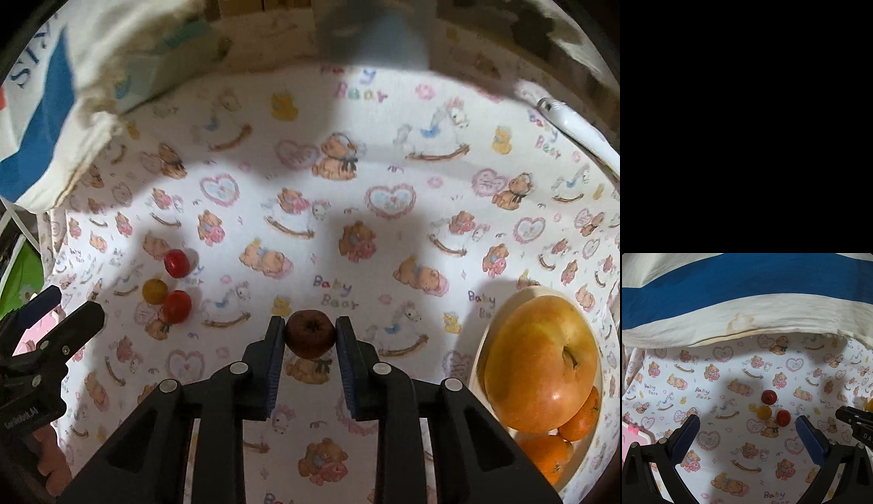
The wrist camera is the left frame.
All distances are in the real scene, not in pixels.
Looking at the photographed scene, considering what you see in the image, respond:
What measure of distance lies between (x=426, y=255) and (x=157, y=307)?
0.240 meters

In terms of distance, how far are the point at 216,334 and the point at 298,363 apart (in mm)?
67

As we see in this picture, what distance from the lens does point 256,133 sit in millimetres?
130

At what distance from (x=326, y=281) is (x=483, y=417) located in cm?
15.0

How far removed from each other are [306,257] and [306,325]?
0.090 m

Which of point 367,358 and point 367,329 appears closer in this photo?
point 367,358

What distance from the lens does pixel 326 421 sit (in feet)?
0.409

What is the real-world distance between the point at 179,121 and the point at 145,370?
193 millimetres

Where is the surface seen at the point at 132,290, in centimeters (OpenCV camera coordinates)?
(-18.1, 3.0, 19.4)

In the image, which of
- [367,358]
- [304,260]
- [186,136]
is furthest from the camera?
[304,260]

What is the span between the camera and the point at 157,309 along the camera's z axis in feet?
0.590

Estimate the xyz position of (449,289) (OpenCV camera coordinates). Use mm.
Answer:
(116, 24, 172)

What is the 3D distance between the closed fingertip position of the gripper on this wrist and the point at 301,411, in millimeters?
60

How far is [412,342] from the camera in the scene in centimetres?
15.2

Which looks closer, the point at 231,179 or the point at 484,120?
the point at 484,120

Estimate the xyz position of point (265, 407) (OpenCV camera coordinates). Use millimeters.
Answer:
(-14, 46, 64)

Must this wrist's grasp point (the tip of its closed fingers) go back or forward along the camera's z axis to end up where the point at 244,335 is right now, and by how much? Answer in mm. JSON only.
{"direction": "forward", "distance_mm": 35}

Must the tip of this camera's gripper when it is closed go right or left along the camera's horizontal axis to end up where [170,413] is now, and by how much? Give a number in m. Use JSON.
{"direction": "left", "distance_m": 0.043}

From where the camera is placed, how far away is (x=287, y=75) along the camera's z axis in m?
0.101

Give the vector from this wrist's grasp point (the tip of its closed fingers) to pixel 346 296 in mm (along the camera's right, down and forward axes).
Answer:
(27, -10, 49)

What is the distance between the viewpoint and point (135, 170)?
0.168 m

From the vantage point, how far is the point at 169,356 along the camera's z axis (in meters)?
0.154

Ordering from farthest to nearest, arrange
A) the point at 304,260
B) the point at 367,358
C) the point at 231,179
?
the point at 304,260 > the point at 231,179 > the point at 367,358

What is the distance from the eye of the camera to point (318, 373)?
14.5 cm

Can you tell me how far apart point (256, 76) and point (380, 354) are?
7.57 inches

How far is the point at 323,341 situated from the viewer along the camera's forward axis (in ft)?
0.365
